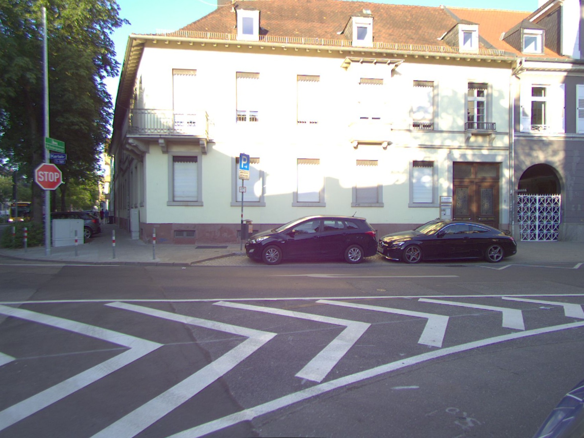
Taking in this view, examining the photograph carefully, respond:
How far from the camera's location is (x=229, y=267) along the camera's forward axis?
410 inches

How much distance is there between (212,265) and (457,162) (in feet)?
41.2

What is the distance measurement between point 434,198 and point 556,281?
9.02m

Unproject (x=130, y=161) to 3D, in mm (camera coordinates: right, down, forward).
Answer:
(-9649, -3320, 21522)

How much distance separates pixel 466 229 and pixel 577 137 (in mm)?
10137

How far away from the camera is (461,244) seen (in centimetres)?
1197

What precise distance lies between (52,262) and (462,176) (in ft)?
55.4

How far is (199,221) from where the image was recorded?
15.5 meters

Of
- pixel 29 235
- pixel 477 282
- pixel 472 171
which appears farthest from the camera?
pixel 472 171

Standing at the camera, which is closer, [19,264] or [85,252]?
[19,264]

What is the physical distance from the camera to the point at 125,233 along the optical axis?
20720 mm

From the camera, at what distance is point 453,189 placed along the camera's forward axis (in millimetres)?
16831

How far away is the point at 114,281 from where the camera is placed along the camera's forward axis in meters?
7.90

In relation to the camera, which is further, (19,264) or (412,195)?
(412,195)

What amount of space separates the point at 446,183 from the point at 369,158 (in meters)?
3.81

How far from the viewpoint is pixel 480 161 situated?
17.3m

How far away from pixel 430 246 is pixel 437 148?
21.8 ft

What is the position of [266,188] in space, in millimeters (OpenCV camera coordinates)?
(-1135, -1283, 15880)

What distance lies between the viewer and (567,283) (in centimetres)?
816

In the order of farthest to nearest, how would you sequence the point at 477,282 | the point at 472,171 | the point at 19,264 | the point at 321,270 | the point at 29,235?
1. the point at 472,171
2. the point at 29,235
3. the point at 19,264
4. the point at 321,270
5. the point at 477,282

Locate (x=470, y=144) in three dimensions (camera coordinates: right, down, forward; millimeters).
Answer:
(8247, -3324, 16846)

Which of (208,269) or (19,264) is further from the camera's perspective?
(19,264)

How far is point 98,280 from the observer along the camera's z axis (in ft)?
26.5
